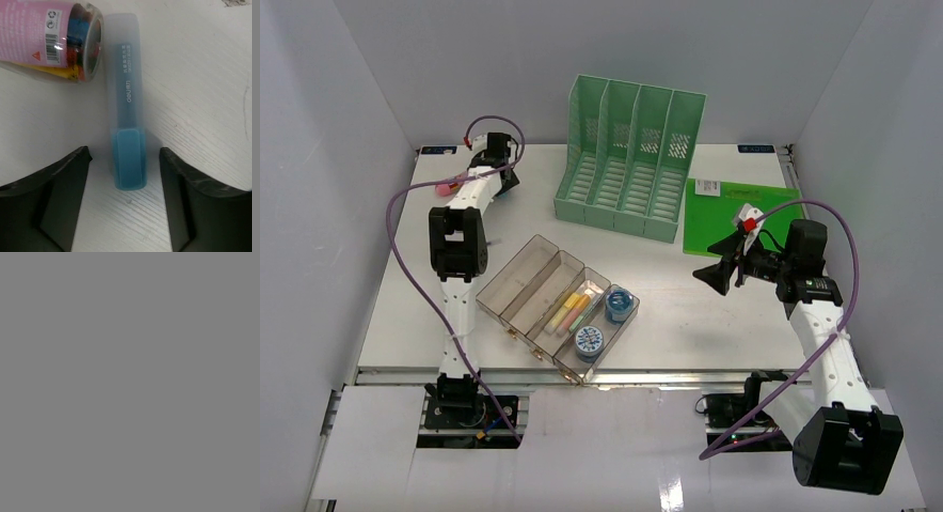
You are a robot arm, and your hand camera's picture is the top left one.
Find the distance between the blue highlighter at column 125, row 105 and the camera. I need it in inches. around 5.4 inches
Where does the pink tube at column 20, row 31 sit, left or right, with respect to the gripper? left
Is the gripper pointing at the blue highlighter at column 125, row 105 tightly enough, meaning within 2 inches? yes
